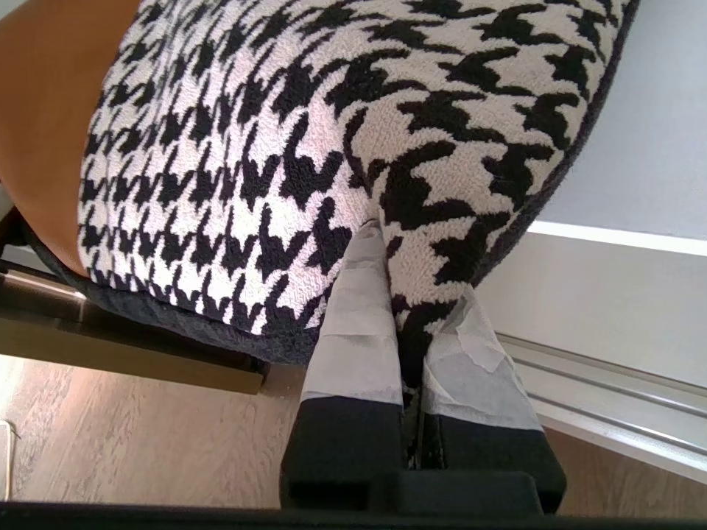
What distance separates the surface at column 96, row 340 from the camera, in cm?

about 69.8 cm

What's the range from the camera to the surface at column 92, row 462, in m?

about 1.212 m

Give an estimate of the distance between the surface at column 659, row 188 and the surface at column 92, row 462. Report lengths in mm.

about 1387 mm

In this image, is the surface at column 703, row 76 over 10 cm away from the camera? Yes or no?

yes

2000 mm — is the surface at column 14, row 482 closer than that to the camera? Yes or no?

yes

